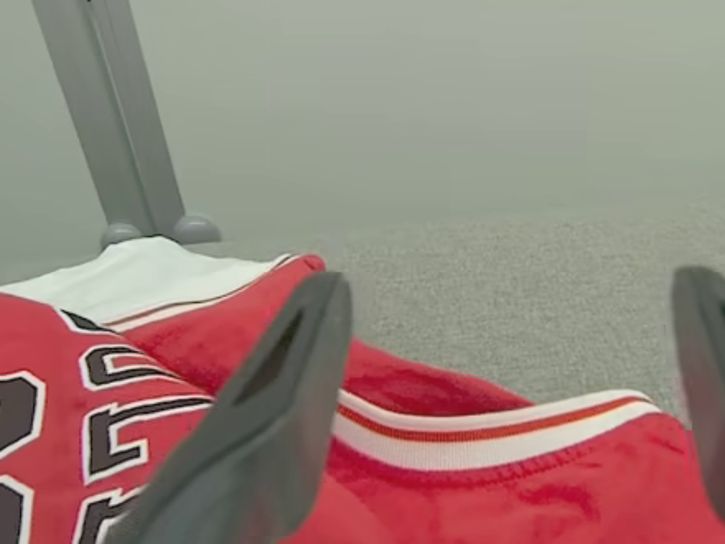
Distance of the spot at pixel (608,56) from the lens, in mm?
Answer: I'd estimate 662 mm.
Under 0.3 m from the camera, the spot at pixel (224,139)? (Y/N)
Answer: N
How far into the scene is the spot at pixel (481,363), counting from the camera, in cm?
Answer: I'd estimate 30.8 cm.
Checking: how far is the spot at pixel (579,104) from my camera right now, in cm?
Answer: About 68.5 cm from the camera.
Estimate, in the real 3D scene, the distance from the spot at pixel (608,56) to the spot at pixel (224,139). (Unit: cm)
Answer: About 33.8 cm.
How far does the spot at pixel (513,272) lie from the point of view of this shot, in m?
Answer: 0.368 m, roughly.
